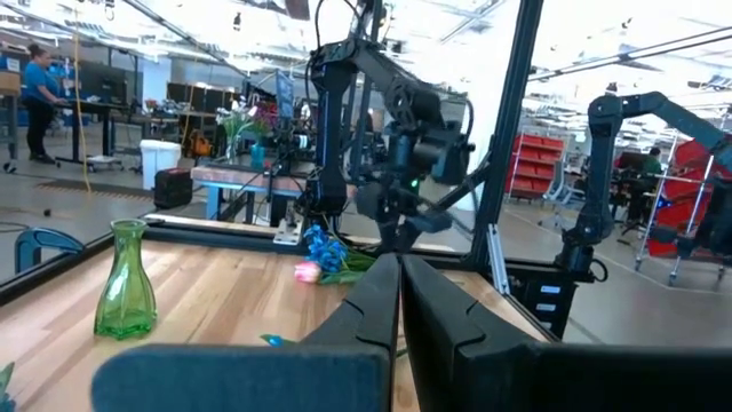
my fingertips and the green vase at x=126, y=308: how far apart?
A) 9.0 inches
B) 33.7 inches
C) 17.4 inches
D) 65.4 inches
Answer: C
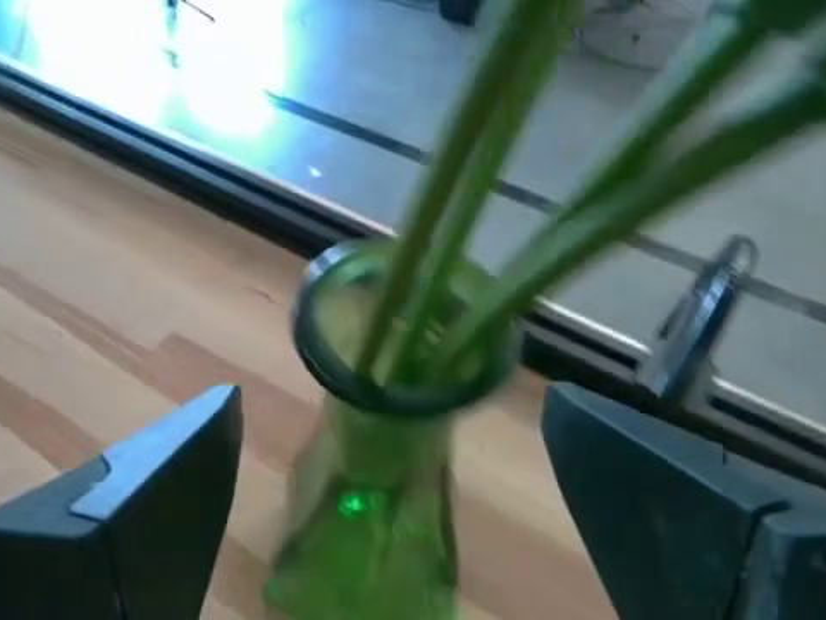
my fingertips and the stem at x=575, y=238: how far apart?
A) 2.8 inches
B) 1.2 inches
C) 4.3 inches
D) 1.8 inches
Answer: D
